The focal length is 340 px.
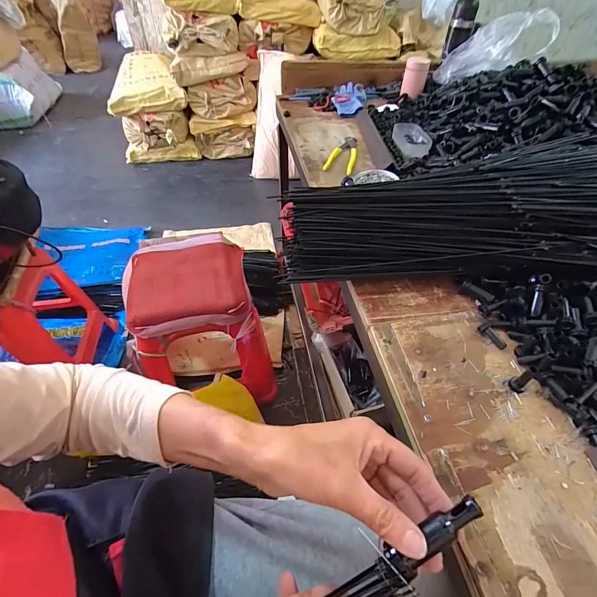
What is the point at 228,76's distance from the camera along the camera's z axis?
1.873 meters

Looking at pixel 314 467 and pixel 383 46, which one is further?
pixel 383 46

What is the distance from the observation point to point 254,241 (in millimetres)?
1712

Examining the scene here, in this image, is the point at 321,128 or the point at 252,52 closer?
the point at 321,128

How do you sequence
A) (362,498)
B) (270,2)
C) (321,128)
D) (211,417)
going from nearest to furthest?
(362,498), (211,417), (321,128), (270,2)

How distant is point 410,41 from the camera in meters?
1.704

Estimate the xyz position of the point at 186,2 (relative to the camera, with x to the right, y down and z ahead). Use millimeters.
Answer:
(-554, -1465, 1691)

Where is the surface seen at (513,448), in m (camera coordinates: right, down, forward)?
(0.220, 0.153, 0.344)

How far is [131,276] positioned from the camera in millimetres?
864

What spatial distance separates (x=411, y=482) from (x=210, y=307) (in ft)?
2.120

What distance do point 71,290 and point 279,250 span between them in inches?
31.21

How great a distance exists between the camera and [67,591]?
206 millimetres

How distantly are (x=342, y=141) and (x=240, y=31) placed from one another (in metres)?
1.478

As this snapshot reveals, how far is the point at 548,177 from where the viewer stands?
0.483 metres

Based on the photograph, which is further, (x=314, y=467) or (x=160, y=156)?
(x=160, y=156)

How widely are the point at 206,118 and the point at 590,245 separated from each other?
2.123 meters

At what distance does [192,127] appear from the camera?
209.0cm

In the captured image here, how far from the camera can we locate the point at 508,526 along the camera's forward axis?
0.977 ft

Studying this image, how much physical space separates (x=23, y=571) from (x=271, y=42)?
2.185m

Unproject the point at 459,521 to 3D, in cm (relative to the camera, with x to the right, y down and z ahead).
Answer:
(10.2, 14.2, 21.5)

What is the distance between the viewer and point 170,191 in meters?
1.903

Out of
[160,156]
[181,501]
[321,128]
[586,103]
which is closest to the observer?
[181,501]

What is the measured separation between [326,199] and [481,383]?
1.016ft
